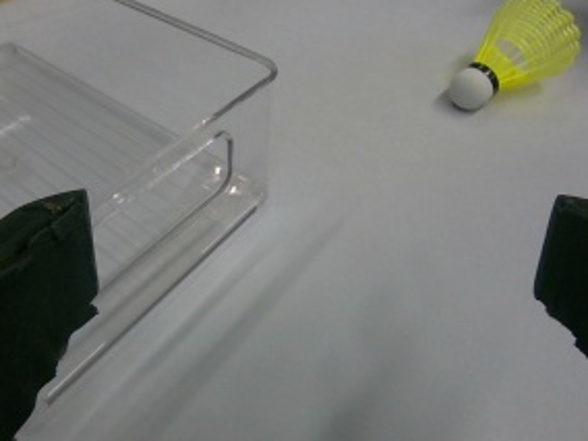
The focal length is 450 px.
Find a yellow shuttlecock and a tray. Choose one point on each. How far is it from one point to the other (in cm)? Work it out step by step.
Yellow shuttlecock: at (531, 46), depth ≈ 29.0 cm
Tray: at (21, 96), depth ≈ 29.4 cm
Difference across the image ≈ 33.5 cm
Depth difference = 29.4 - 29.0 = 0.4 cm
Total distance = √(difference across the image² + depth difference²) = √(33.5² + 0.4²) = 33.5 cm
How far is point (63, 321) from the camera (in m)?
0.08
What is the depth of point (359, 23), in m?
0.39
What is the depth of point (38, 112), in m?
0.28
